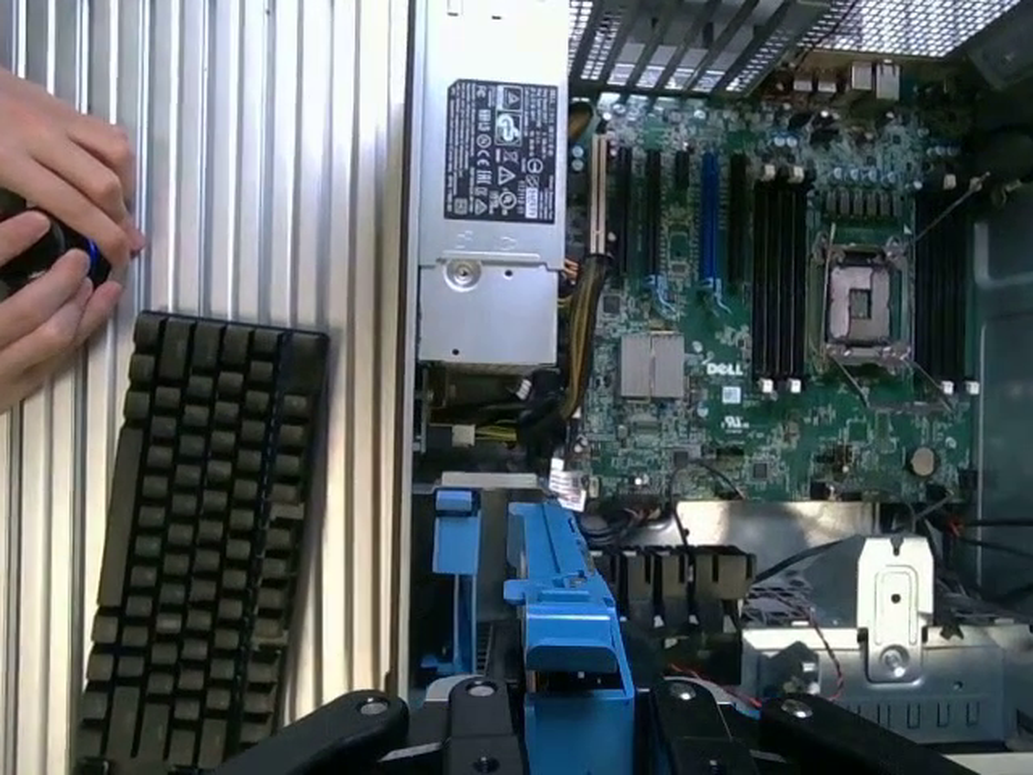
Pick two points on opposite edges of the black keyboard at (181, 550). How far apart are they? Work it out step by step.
Actual span ≈ 12.2 cm
Opposite edges: (105, 539), (298, 568)
Span in the image = √((298 − 105)² + (568 − 539)²) = 195 px
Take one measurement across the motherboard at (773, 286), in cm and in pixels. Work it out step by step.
Actual span ≈ 28.6 cm
Opposite edges: (771, 499), (776, 102)
Span in the image = √((776 − 771)² + (499 − 102)²) = 397 px
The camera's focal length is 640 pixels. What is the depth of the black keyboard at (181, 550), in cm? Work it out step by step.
Depth = focal length × actual span ÷ span in the image = 640 × 12.2 ÷ 195 = 40.0 cm
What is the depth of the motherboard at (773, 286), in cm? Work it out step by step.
Depth = focal length × actual span ÷ span in the image = 640 × 28.6 ÷ 397 = 46.1 cm
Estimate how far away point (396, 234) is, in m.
0.453
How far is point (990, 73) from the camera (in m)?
0.418
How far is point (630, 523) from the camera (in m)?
0.440
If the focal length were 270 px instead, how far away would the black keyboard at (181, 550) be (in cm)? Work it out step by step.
Depth = focal length × actual span ÷ span in the image = 270 × 12.2 ÷ 195 = 16.9 cm
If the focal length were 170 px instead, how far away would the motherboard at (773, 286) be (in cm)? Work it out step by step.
Depth = focal length × actual span ÷ span in the image = 170 × 28.6 ÷ 397 = 12.2 cm
